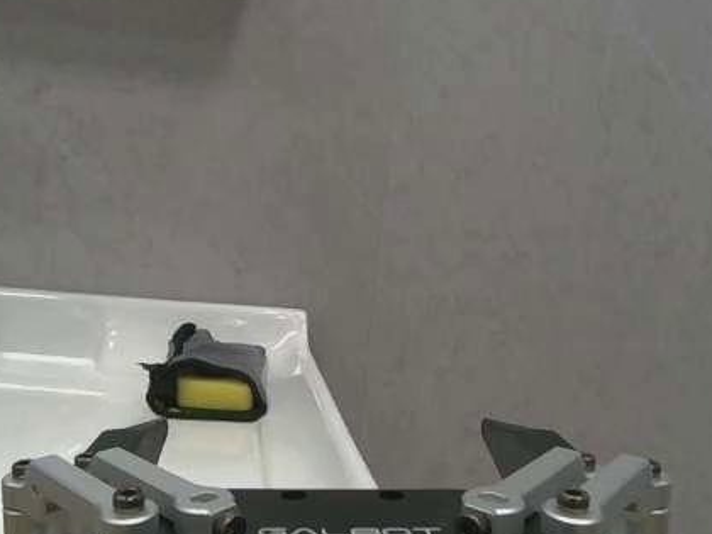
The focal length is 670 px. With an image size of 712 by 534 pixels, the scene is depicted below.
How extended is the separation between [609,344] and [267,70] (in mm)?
523

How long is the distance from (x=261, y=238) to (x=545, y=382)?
38.5cm

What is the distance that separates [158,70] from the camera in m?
0.702

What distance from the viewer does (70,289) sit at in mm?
707

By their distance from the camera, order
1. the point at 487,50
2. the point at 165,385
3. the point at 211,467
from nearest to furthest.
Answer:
1. the point at 211,467
2. the point at 165,385
3. the point at 487,50

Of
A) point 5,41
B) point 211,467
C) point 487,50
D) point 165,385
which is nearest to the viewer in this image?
point 211,467

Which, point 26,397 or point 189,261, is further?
point 189,261

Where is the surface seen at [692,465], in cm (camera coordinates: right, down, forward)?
(42.3, 25.2, 87.1)

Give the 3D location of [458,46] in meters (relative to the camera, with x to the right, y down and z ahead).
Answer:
(0.113, -0.248, 0.762)

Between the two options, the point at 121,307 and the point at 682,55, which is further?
the point at 682,55

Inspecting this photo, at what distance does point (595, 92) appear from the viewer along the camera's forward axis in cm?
79.8

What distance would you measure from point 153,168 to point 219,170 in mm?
72

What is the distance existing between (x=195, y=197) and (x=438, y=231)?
0.918 feet

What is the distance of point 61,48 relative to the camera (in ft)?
2.229

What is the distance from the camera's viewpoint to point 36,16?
0.671 meters

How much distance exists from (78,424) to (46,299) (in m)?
0.165

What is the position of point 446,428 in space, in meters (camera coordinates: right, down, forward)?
(0.107, 0.194, 0.808)

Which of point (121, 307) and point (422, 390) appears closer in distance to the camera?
point (121, 307)

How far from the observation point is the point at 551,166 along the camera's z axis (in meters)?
0.797

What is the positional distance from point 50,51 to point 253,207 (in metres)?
0.272

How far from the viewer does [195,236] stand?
72.8 cm

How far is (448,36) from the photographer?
2.488ft

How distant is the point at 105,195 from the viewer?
70.4cm
